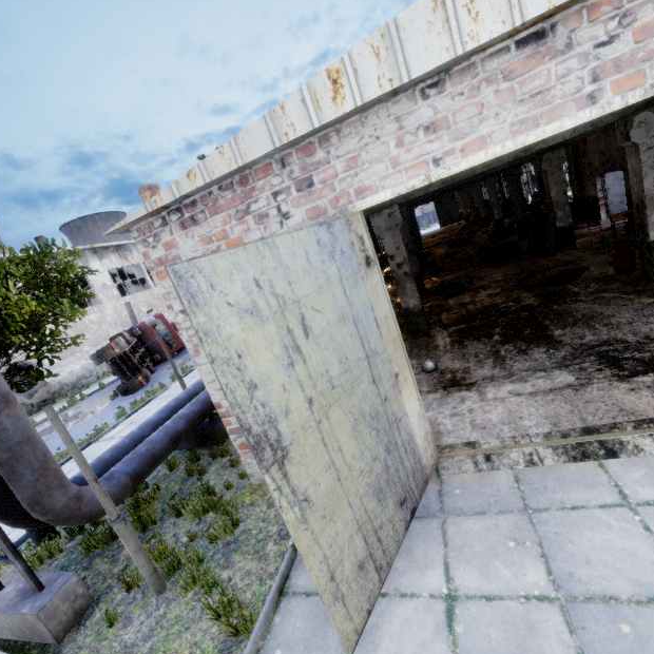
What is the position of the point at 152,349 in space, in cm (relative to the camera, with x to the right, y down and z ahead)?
(-1188, 154, 2280)

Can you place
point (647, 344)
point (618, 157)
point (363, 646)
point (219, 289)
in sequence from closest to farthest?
point (219, 289)
point (363, 646)
point (647, 344)
point (618, 157)

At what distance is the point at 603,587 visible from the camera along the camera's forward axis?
3100mm

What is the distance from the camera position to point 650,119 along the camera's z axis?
7.51m

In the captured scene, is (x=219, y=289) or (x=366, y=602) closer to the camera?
(x=219, y=289)

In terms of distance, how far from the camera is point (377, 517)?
3.74m

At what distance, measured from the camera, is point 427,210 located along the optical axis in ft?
237

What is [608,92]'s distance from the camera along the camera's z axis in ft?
11.3

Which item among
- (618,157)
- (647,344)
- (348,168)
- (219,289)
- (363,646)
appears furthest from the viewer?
(618,157)

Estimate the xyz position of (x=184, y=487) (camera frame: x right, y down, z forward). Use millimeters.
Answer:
(-3062, 3441, 7145)

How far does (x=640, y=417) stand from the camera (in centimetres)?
467

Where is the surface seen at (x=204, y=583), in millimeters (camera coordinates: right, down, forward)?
(-1673, 3490, 4525)

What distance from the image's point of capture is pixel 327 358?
3422mm

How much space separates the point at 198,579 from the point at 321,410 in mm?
3362

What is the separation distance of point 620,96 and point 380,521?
5.06 metres

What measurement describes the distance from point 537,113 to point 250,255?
3413 mm

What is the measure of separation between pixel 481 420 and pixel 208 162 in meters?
5.75

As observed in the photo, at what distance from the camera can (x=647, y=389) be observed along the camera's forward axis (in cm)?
511

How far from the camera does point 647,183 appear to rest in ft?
25.8

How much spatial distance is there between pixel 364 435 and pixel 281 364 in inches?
57.2

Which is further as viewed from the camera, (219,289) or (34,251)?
(34,251)

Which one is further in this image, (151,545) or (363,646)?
(151,545)

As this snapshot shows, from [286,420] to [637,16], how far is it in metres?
4.94
